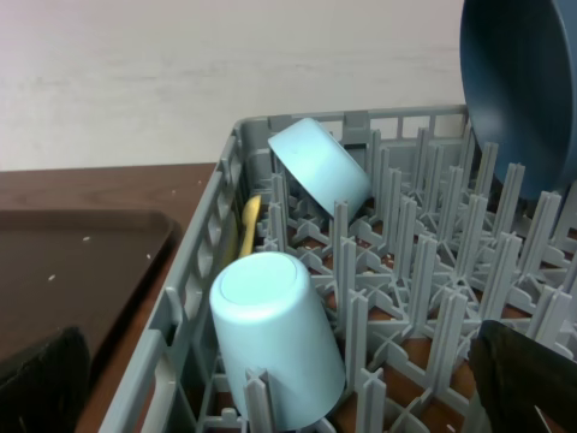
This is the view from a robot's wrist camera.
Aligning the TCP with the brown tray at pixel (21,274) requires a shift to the left.
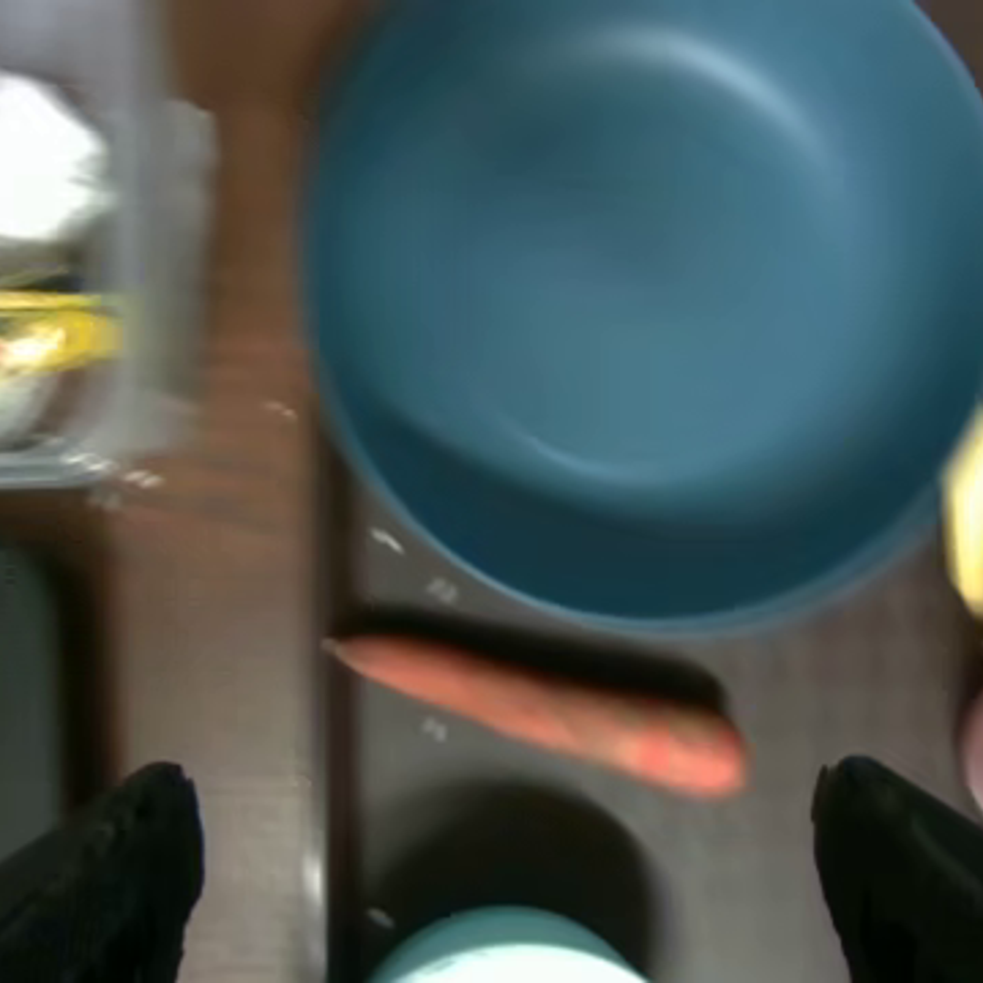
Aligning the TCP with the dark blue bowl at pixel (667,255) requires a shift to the right.
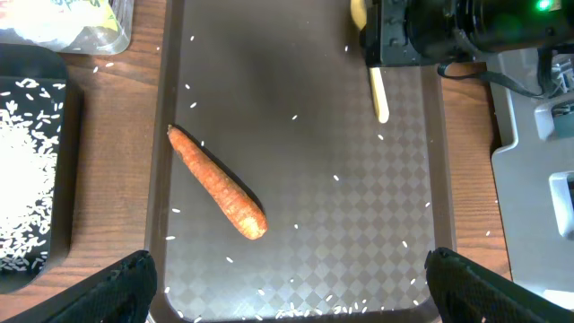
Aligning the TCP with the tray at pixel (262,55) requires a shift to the left.
